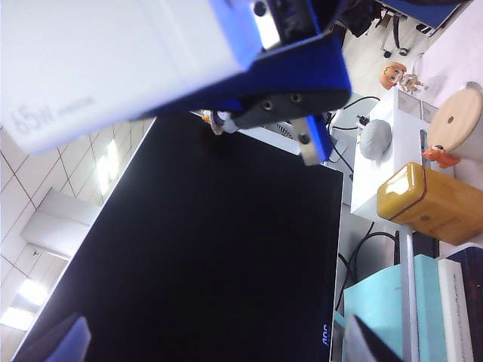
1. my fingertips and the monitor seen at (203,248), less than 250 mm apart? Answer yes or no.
no
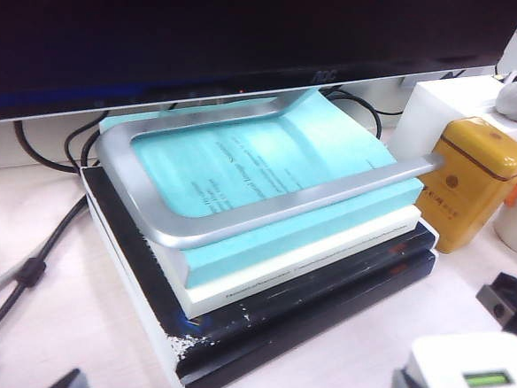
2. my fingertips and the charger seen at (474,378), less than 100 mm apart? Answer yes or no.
yes
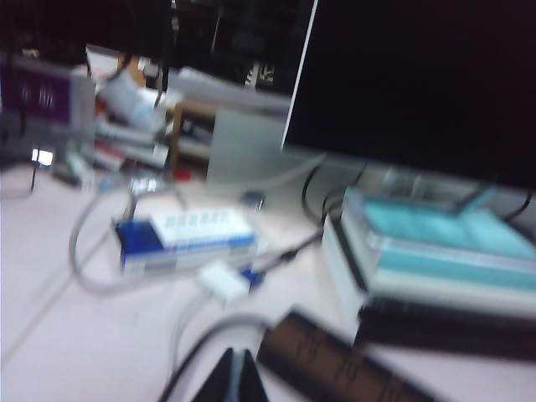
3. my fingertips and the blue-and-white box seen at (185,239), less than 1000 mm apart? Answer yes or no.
yes
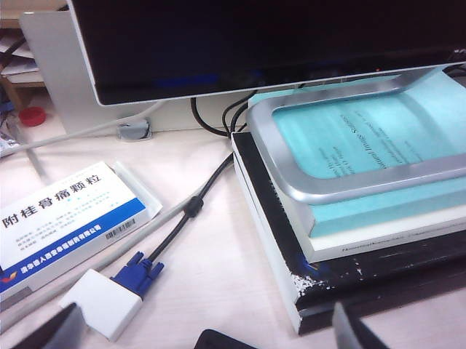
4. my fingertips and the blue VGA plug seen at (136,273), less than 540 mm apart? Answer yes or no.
yes
